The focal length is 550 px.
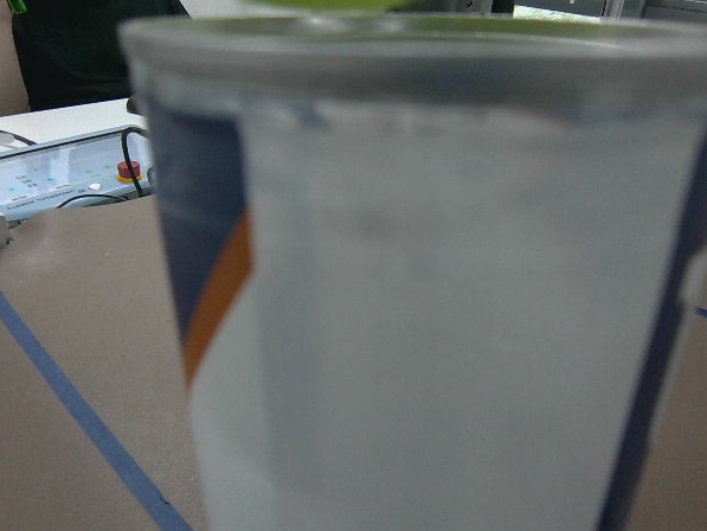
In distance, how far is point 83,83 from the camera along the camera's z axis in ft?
3.781

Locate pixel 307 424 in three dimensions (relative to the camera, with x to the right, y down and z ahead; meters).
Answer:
(-0.014, 0.048, 0.165)

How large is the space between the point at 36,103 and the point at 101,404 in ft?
3.360

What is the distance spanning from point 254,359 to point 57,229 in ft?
1.246

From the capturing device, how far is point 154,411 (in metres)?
0.313

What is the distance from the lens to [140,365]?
343mm

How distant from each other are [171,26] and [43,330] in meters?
0.230

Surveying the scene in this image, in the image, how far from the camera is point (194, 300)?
20.0 cm

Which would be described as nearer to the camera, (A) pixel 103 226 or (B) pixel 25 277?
(B) pixel 25 277

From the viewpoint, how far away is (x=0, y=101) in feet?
3.471

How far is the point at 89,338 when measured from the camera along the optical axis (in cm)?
36.1

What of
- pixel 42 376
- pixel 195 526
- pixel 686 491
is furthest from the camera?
pixel 42 376

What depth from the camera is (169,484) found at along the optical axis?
274mm

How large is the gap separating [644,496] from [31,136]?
101.0 centimetres

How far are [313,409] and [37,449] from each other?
202mm

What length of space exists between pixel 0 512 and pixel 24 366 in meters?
0.104

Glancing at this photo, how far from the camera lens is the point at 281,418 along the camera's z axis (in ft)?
0.556

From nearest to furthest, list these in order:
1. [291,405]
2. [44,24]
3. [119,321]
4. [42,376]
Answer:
[291,405] → [42,376] → [119,321] → [44,24]

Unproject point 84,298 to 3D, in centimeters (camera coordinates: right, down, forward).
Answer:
(-19.5, 2.4, 39.8)

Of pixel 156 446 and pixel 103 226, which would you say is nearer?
pixel 156 446

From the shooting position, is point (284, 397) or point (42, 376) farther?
point (42, 376)

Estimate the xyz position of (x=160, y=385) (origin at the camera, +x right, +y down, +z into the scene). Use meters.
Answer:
(-0.116, 0.072, 0.330)

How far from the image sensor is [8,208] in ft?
2.154
